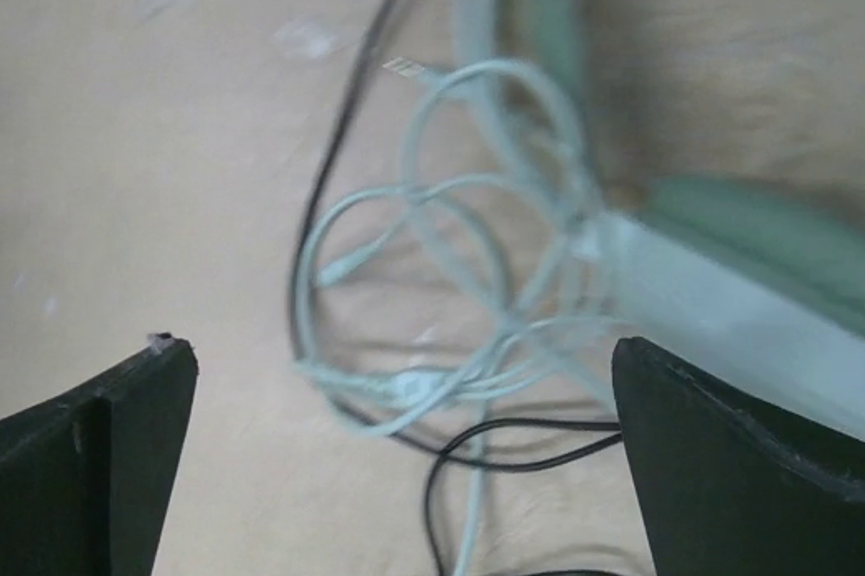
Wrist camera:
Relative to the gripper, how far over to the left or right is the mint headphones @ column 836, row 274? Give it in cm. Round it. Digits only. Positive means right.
+10
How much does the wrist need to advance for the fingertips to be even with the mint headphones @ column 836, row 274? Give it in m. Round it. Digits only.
0.02
